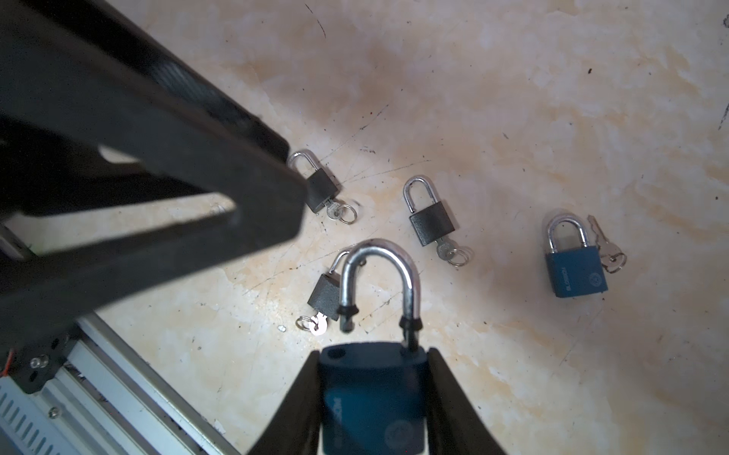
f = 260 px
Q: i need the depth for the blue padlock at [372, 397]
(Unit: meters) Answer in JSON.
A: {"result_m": 0.078}
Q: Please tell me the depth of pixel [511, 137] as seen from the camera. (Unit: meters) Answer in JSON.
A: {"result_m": 0.239}
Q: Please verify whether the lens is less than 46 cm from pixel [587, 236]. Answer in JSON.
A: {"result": true}
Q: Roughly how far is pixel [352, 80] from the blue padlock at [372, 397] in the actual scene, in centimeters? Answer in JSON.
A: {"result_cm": 26.5}
